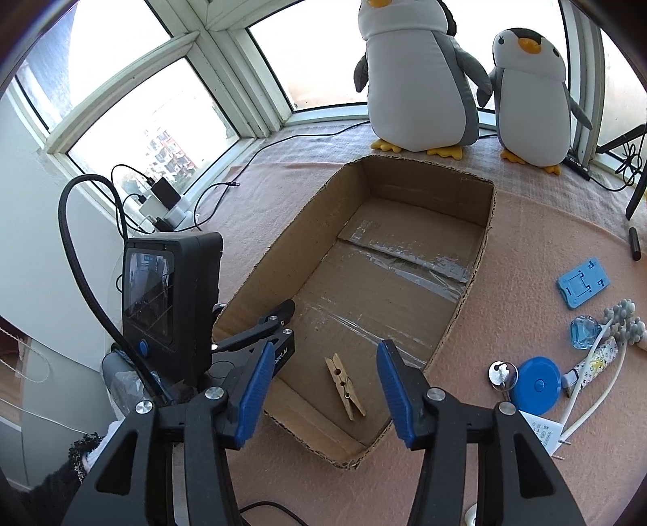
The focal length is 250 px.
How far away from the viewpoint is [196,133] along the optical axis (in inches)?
18.85

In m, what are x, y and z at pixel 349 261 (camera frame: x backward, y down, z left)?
(-0.270, -0.023, -0.027)

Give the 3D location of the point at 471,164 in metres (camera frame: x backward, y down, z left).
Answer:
(-0.288, -0.170, -0.211)

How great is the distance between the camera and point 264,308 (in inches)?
9.87

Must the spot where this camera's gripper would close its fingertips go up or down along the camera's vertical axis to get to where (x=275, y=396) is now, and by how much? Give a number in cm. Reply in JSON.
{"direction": "down", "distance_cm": 5.8}

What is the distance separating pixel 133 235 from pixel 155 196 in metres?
0.093

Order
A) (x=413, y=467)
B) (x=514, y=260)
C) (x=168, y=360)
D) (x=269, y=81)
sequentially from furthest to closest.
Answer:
(x=269, y=81), (x=514, y=260), (x=413, y=467), (x=168, y=360)

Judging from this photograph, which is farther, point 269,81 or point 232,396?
point 269,81

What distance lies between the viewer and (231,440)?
6.1 cm

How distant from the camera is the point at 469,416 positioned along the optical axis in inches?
2.58

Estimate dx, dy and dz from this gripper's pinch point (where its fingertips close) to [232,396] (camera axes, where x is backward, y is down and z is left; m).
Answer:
(0.053, 0.003, 0.033)

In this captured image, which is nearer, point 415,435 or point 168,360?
point 415,435

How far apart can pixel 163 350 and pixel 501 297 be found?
26.4cm

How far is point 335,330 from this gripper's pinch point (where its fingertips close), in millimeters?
106

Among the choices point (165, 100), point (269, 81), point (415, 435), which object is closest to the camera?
point (415, 435)

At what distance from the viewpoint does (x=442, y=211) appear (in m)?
0.251

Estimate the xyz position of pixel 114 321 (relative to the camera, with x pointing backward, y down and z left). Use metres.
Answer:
(-0.395, 0.086, 0.455)

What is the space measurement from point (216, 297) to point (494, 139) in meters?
0.459

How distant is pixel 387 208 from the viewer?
0.287 m

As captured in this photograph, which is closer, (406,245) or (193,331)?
(193,331)

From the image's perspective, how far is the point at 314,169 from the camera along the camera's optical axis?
0.397 meters

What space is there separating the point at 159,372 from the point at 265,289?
144 mm

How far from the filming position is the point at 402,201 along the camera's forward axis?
0.930 feet

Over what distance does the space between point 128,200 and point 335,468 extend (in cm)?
55.4

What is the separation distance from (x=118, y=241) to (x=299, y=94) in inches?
21.02

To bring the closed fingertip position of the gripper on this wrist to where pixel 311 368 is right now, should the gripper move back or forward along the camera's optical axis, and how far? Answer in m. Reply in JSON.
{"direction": "forward", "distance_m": 0.095}

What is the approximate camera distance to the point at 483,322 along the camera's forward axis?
0.189m
